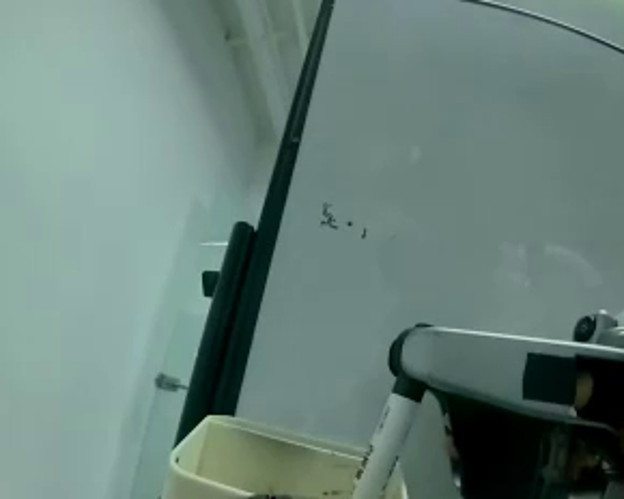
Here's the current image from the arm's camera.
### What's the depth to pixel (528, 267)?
28 cm

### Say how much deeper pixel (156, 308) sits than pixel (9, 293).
91 cm

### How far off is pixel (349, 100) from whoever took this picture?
39 cm

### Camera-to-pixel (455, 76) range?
42 cm

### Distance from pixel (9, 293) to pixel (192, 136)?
156 cm

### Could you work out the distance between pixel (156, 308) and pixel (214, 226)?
90 cm

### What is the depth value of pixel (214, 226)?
251 cm

